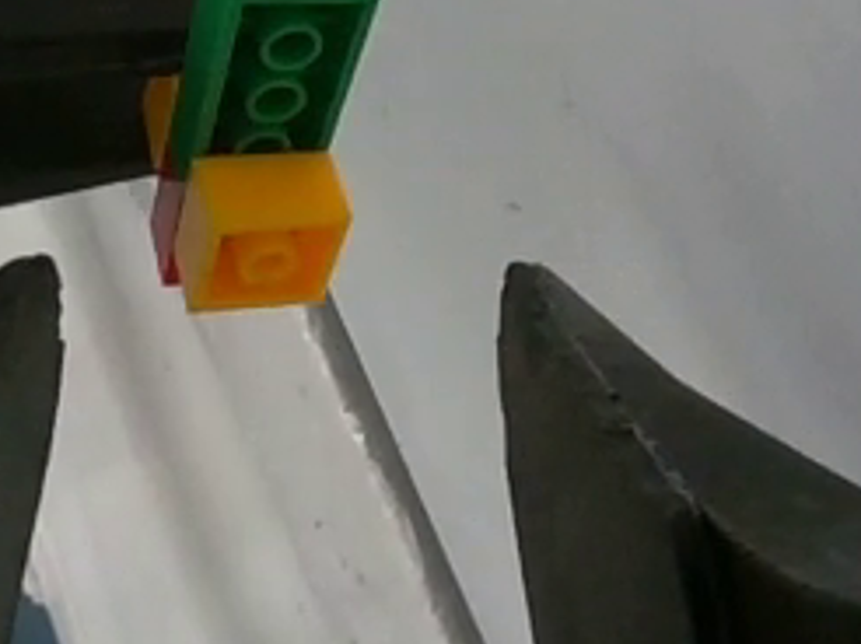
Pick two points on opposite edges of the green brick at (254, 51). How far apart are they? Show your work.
Real size ≈ 1.7 cm
Edge pixels: (192, 40), (350, 69)
Size in pixels = sqrt((350 - 192)^2 + (69 - 40)^2) = 161 px
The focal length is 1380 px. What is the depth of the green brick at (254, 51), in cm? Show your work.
Depth = focal length * real size / size in pixels = 1380 * 1.7 / 161 = 14.6 cm
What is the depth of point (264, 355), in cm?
46.5
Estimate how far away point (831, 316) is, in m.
0.237
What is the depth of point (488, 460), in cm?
35.4
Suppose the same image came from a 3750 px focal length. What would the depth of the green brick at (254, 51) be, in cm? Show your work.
Depth = focal length * real size / size in pixels = 3750 * 1.7 / 161 = 39.6 cm
